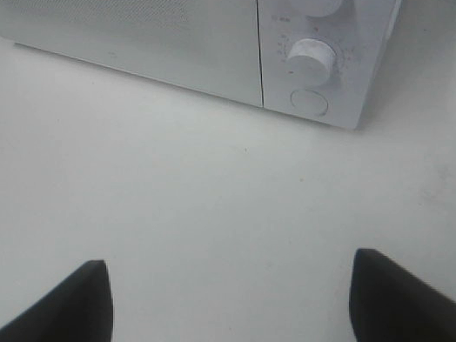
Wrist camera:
In a straight line, how far is the round button from the fingertips, in inches? Round it. Leave out the unit.
Answer:
12
